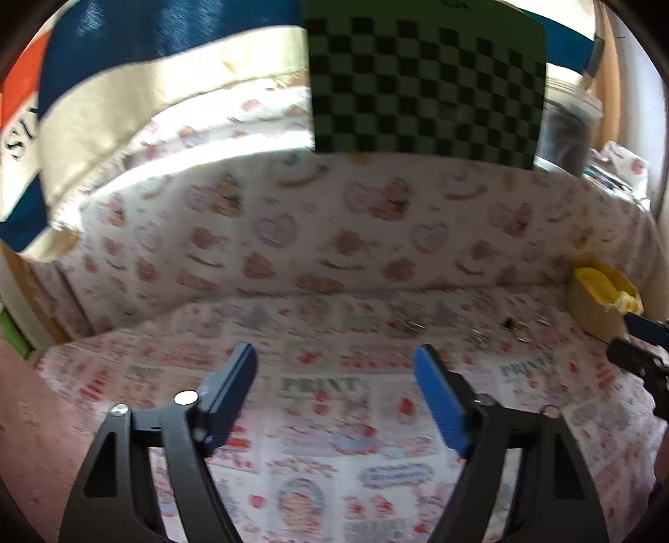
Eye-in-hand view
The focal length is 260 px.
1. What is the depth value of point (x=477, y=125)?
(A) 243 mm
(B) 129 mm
(B)
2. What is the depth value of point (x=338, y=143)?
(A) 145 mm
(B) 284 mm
(A)
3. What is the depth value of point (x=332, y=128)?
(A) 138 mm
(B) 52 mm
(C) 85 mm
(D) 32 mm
(A)
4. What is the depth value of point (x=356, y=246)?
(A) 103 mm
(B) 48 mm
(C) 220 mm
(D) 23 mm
(C)
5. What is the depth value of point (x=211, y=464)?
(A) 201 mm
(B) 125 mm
(B)
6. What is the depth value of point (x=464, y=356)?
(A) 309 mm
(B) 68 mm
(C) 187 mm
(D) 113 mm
(C)
